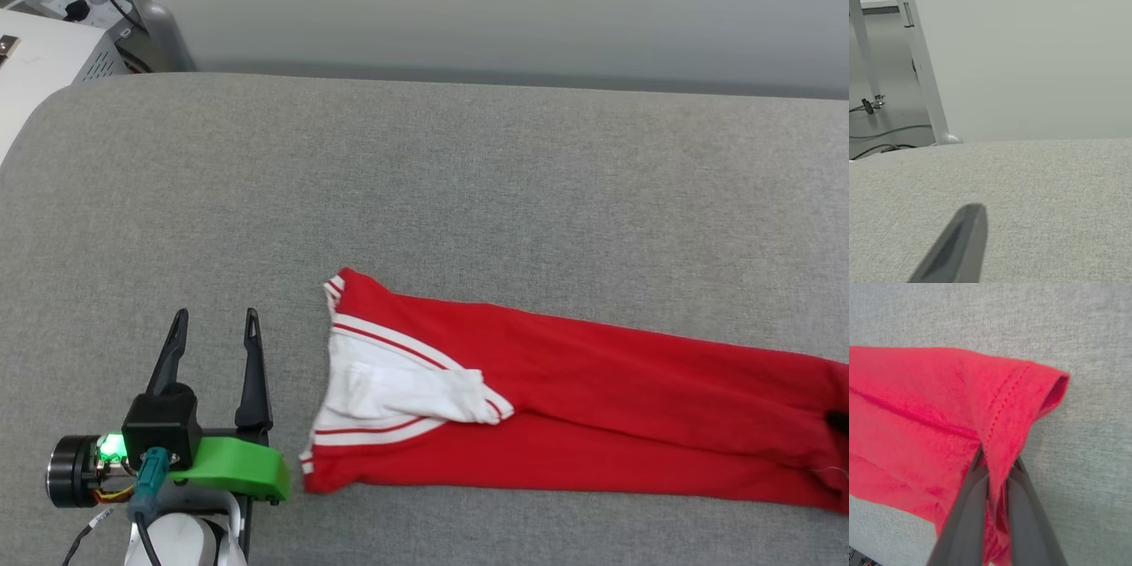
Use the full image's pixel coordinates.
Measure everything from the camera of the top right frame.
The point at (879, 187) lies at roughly 42.9cm from the camera.
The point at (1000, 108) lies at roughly 72.6cm from the camera.
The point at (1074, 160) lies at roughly 39.7cm from the camera.
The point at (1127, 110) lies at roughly 65.3cm from the camera.
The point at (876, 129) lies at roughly 152.3cm from the camera.
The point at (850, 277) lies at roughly 31.4cm from the camera.
